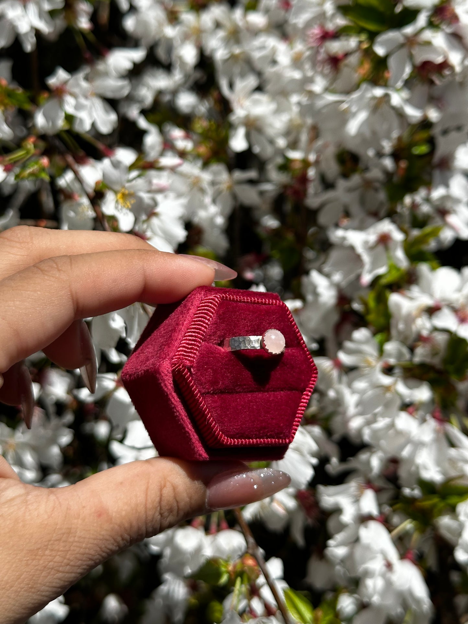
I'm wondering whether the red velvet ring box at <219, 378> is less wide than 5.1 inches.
yes
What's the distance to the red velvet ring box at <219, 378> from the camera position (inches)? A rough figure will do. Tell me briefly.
The distance from the camera to the red velvet ring box at <219, 378> is 9 inches.
